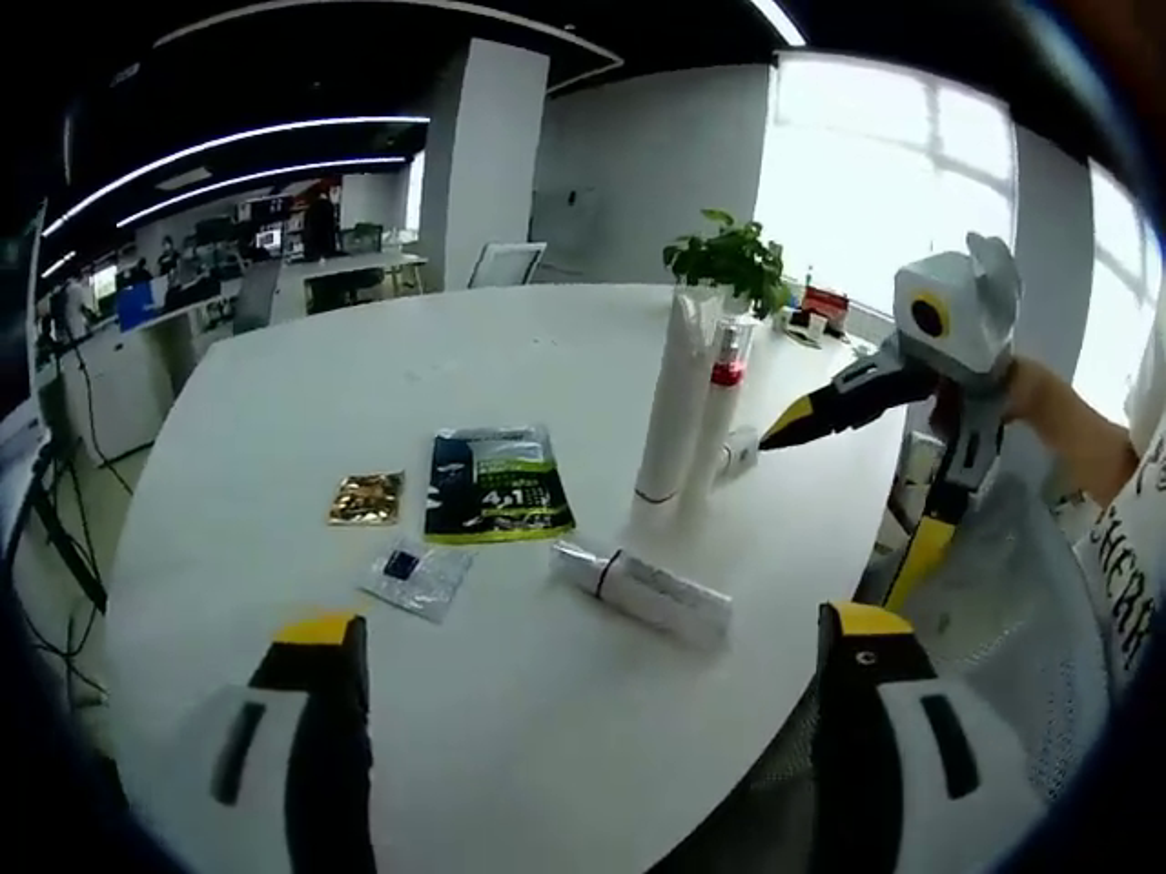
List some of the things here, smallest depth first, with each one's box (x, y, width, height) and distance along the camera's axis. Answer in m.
- white plastic tube: [552, 535, 180, 113]; 0.202 m
- clear plastic packet: [359, 537, 115, 88]; 0.231 m
- white plastic tube: [636, 286, 87, 218]; 0.237 m
- gold foil packet: [328, 472, 76, 52]; 0.288 m
- black green snack bag: [424, 426, 150, 118]; 0.322 m
- green potted plant: [663, 209, 128, 110]; 0.904 m
- white office chair: [468, 242, 79, 46]; 1.243 m
- red box: [800, 286, 49, 47]; 1.372 m

